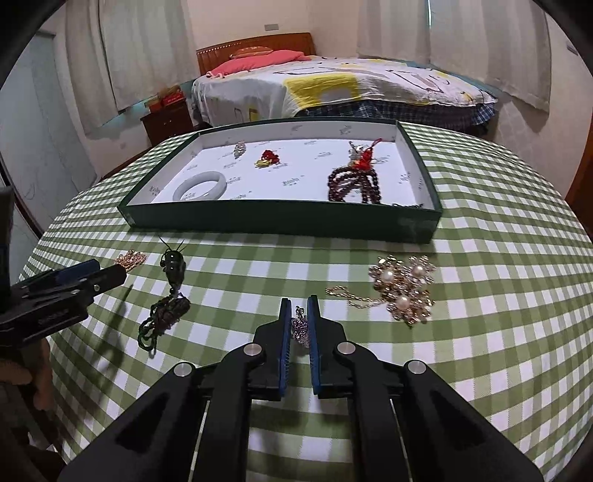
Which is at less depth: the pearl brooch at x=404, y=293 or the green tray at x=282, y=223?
The pearl brooch is nearer the lens.
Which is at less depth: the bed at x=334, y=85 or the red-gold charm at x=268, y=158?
The red-gold charm is nearer the lens.
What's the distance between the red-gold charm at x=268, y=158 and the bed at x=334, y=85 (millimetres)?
Somewhere around 391 mm.
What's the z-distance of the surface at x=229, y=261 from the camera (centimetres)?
That's 17.4 cm.
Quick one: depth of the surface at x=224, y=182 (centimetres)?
24.2 cm, roughly.
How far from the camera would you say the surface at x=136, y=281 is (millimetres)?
Somewhere near 171 mm.
